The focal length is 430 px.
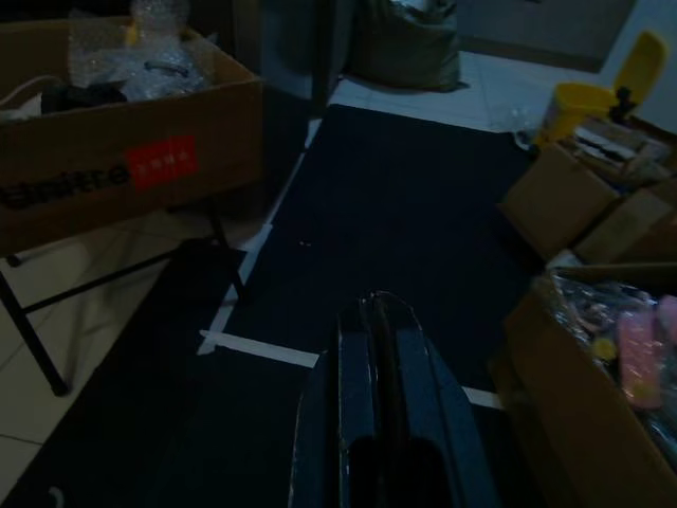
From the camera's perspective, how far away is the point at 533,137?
68.34 inches

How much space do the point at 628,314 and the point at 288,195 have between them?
37.89 inches

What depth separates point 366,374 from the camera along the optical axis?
0.07m

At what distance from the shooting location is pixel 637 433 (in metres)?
0.55

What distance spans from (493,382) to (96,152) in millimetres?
846

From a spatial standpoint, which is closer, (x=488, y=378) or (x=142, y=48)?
(x=142, y=48)

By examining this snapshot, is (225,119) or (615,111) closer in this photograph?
(225,119)

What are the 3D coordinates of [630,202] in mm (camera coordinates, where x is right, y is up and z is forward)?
(675, 103, 1000)

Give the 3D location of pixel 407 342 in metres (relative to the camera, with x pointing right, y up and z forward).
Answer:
(0.012, -0.017, 0.079)

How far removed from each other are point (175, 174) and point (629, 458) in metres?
0.74

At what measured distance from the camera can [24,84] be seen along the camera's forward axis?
2.382 feet

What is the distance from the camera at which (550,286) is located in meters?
0.72

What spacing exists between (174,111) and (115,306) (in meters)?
0.60

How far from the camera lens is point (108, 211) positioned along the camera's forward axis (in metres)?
0.62

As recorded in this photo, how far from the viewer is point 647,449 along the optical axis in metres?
0.53

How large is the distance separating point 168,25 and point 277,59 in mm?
324

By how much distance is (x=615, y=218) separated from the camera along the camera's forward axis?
1.02 metres

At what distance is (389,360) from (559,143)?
129.6 cm

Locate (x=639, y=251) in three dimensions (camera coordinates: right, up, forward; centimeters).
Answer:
(67.7, -1.0, 97.4)

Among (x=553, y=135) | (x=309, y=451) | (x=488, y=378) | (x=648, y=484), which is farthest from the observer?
(x=553, y=135)

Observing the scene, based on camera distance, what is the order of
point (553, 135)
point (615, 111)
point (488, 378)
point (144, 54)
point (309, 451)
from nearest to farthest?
point (309, 451) → point (144, 54) → point (488, 378) → point (615, 111) → point (553, 135)

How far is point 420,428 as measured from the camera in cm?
6.6

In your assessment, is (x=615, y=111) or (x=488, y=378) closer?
(x=488, y=378)
